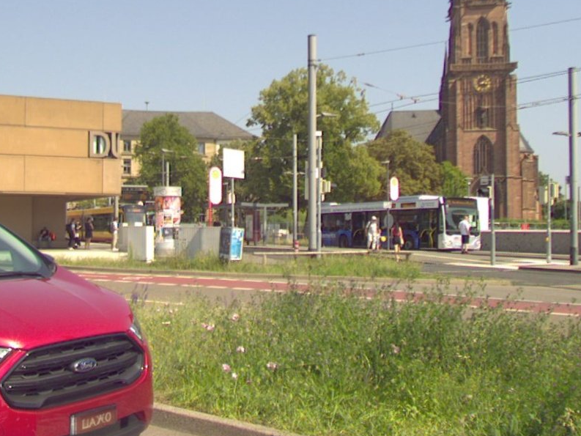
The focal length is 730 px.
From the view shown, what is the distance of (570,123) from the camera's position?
2904cm

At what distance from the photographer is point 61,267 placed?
4461 mm

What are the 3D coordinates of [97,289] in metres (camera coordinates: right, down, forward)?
(-1.12, 0.41, 4.14)

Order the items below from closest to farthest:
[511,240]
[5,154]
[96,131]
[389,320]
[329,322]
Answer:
[389,320] < [329,322] < [5,154] < [96,131] < [511,240]

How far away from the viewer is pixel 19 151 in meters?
34.4

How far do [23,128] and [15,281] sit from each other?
33.1m

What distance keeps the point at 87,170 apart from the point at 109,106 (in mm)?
3452

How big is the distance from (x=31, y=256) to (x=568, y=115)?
27411 mm

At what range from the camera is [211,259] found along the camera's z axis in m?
21.4

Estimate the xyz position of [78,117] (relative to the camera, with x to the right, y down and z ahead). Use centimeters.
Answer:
(-1080, -496, 3596)

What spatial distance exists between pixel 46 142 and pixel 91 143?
2364mm

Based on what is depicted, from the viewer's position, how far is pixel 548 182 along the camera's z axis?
31.7 metres

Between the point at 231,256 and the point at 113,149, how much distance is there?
61.9 ft

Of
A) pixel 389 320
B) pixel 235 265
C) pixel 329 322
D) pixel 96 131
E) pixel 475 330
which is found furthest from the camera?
pixel 96 131

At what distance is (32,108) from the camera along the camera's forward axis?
34759mm

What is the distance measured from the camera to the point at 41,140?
35.0 metres

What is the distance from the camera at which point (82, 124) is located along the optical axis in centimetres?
3611

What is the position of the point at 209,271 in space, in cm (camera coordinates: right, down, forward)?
(-229, 144, 2010)

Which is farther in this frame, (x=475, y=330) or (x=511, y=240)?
(x=511, y=240)

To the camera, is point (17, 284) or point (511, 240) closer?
point (17, 284)

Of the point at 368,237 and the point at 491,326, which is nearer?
the point at 491,326

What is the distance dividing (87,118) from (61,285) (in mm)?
33899

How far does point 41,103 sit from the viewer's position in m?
35.0
